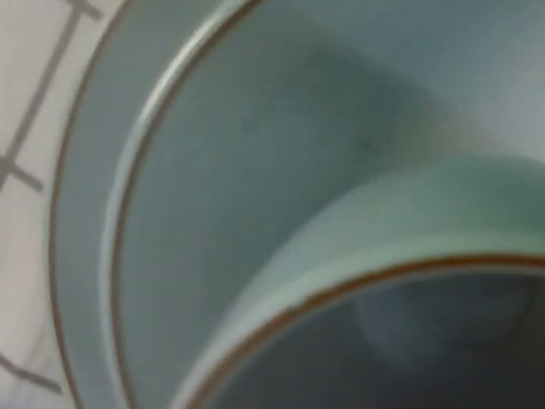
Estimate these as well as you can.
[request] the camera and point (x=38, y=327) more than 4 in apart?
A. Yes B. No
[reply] A
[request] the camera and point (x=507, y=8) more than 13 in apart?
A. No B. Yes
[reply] A
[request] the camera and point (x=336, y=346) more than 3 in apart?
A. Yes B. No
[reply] A
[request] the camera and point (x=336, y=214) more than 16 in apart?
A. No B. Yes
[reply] A
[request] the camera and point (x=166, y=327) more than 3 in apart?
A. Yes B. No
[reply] A
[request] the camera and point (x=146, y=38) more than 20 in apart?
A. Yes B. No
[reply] B
